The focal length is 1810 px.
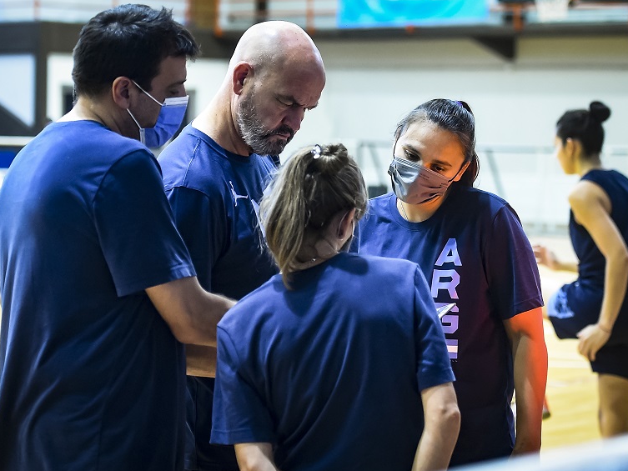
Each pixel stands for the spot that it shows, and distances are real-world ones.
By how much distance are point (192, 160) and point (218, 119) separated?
33 cm

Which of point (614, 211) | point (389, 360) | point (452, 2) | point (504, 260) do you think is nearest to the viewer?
point (389, 360)

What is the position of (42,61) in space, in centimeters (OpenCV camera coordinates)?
(-409, -263, 2739)

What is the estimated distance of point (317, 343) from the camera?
3.20 metres

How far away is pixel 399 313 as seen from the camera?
320 cm

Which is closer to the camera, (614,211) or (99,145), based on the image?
(99,145)

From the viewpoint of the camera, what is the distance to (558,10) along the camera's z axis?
24.2 meters

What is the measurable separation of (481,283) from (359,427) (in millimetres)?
994

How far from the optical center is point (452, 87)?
28812 millimetres

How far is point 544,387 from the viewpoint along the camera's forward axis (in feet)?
13.8

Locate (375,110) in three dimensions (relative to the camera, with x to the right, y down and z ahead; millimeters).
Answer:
(1032, -2092, 30344)

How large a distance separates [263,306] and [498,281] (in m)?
1.02

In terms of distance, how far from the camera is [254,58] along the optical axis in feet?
14.6

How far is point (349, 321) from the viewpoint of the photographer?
3.18 metres

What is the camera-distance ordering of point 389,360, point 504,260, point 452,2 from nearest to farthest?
point 389,360, point 504,260, point 452,2

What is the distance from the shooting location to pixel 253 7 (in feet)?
103

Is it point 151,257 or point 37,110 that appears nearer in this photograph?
point 151,257

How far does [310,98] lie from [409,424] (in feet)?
4.63

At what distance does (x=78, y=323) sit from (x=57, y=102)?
82.9 feet

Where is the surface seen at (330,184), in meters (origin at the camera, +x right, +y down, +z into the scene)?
(0.03, -0.09, 3.32)

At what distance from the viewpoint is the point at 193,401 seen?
4457mm

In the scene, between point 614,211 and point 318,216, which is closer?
point 318,216

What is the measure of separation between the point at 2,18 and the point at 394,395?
2650 cm
